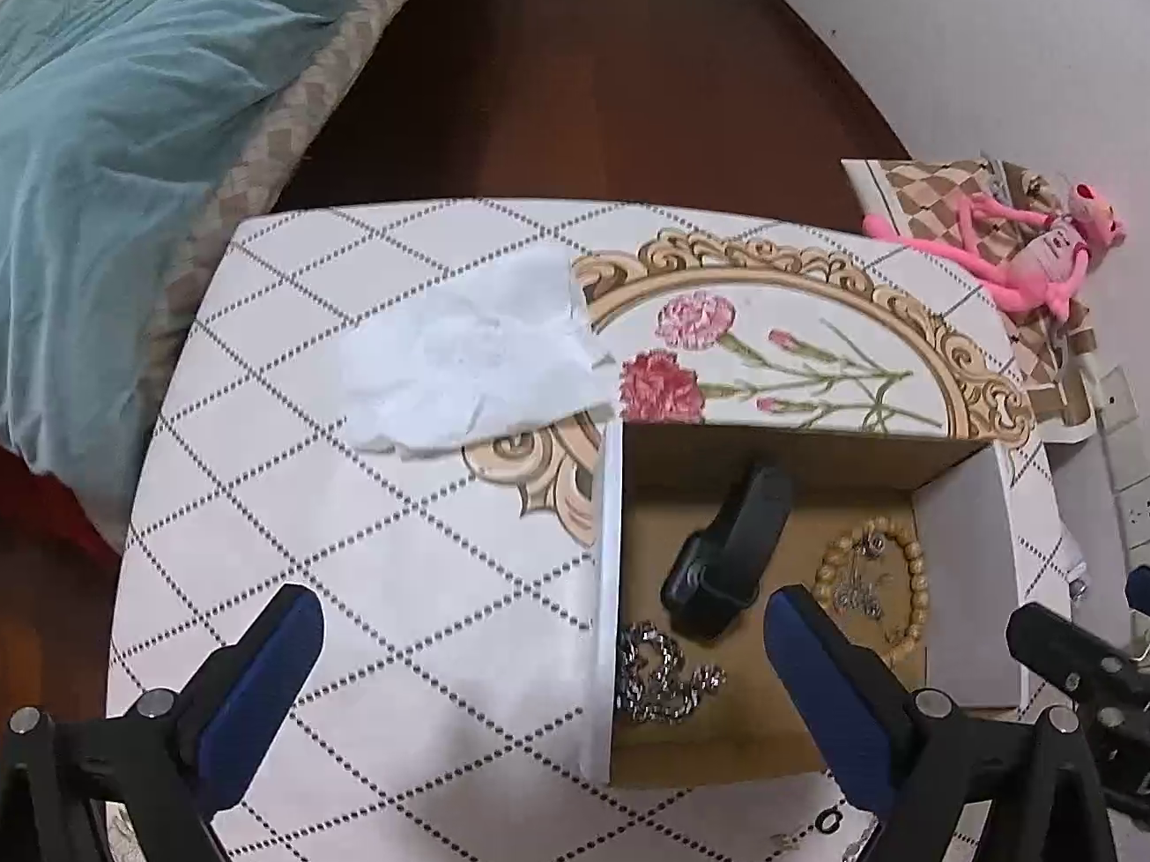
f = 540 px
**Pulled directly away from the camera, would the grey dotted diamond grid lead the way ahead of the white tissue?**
no

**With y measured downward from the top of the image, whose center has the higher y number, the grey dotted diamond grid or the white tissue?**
the grey dotted diamond grid

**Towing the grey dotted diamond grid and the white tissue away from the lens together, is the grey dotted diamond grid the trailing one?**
yes

